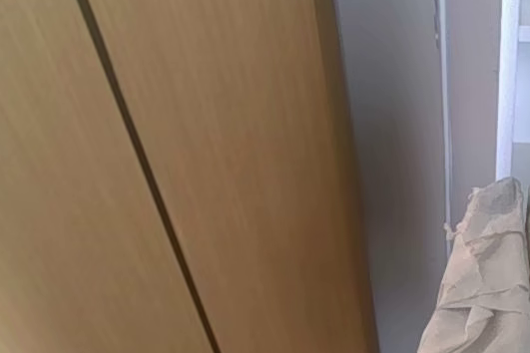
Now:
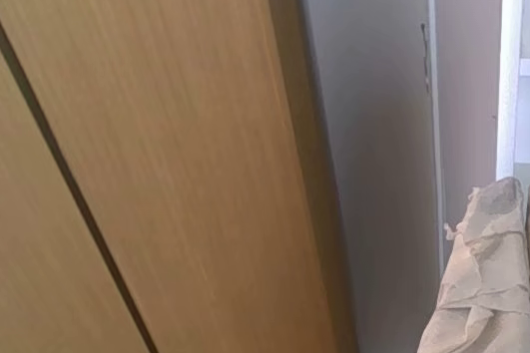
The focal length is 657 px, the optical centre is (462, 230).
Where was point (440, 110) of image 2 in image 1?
[447, 65]
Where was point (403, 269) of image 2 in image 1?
[413, 215]
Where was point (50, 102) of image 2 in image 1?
[119, 41]
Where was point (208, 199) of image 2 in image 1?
[249, 130]
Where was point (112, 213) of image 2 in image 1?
[166, 143]
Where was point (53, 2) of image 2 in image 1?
out of view
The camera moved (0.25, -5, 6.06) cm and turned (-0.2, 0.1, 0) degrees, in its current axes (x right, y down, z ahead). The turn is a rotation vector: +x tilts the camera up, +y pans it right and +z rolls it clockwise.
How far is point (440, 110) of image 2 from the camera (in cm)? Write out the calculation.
Match in image 1: (447, 65)
Lens distortion: small
Without the rotation = (447, 65) rotated by (0.2, -0.1, 0) degrees = (446, 63)
Parallax in y = 63 - 110 = -47 px
Pixels from centre = 63 - 230 = -167 px
Depth = (focal length × move down - pixels from centre × move ahead) / parallax = (657 × (-5) - (-167) × 6.06) / (-47) = (-3285 - (-1012.02)) / (-47) = -2272.98 / (-47) = 48.4 cm
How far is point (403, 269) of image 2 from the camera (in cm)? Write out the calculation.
Match in image 1: (413, 215)
Lens distortion: small
Without the rotation = (413, 215) rotated by (0.2, -0.1, 0) degrees = (412, 213)
Parallax in y = 213 - 269 = -56 px
Pixels from centre = 213 - 230 = -17 px
Depth = (focal length × move down - pixels from centre × move ahead) / parallax = (657 × (-5) - (-17) × 6.06) / (-56) = (-3285 - (-103.02)) / (-56) = -3181.98 / (-56) = 56.8 cm
